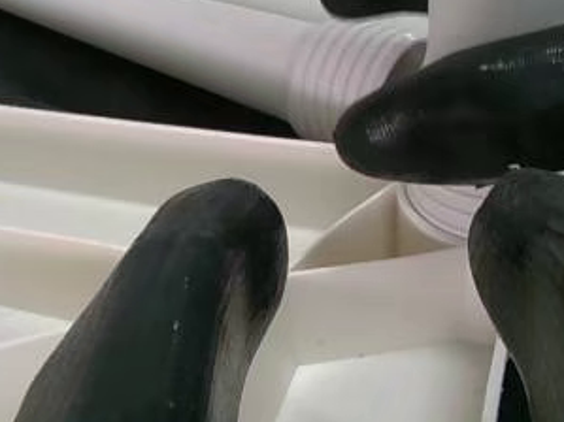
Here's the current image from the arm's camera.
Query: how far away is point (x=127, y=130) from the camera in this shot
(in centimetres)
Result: 24.3
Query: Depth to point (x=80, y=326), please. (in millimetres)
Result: 69
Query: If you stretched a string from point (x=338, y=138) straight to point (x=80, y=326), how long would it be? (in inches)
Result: 4.1
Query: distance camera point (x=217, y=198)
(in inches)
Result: 3.7
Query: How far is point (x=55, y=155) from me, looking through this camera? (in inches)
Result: 9.9
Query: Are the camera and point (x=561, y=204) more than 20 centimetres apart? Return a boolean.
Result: False
